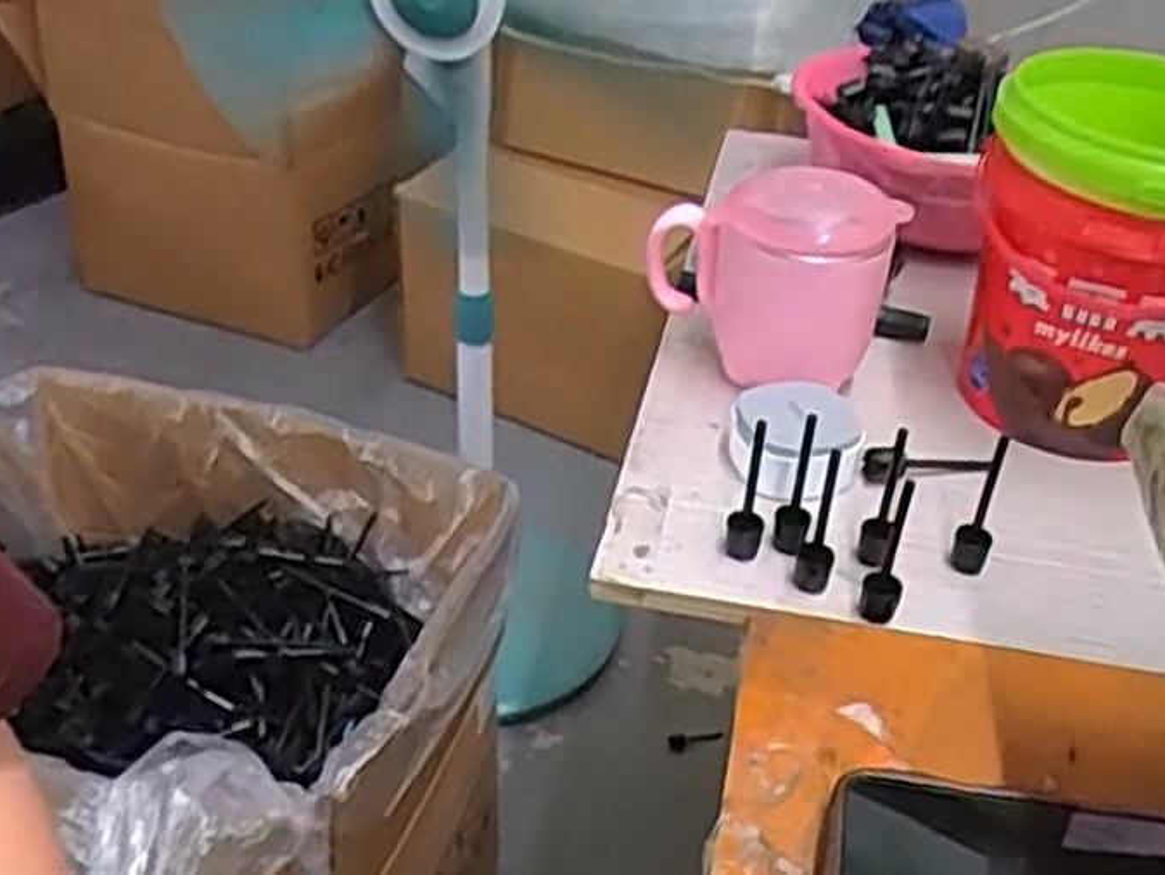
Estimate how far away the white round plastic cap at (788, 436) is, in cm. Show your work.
Edges: (726, 442), (864, 442)
Actual size ≈ 6.0 cm
Size in the image = 864 - 726 = 138 px
Focal length ≈ 1250 px
Distance = focal length × actual size / size in the image = 1250 × 6.0 / 138 = 54.3 cm
